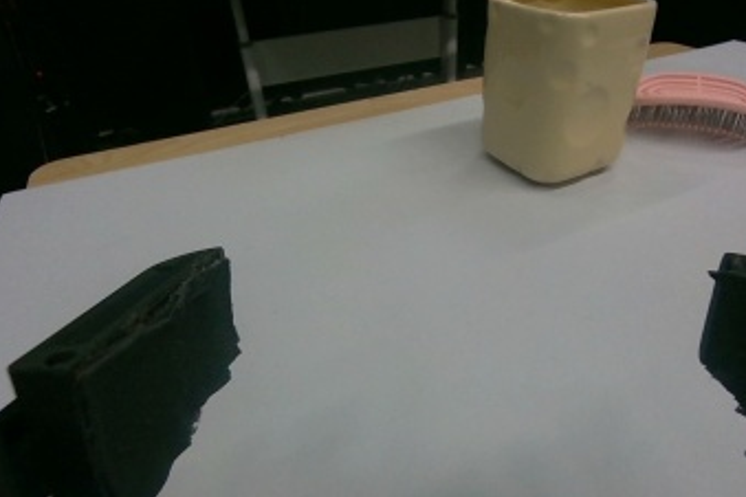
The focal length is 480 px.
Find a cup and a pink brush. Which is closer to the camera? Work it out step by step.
Cup: at (566, 47), depth ≈ 26.9 cm
Pink brush: at (705, 102), depth ≈ 37.0 cm
Compare the depths: 26.9 < 37.0
Closer to the camera: cup
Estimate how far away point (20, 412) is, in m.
0.056
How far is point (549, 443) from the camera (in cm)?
18.1
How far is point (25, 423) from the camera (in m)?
0.056
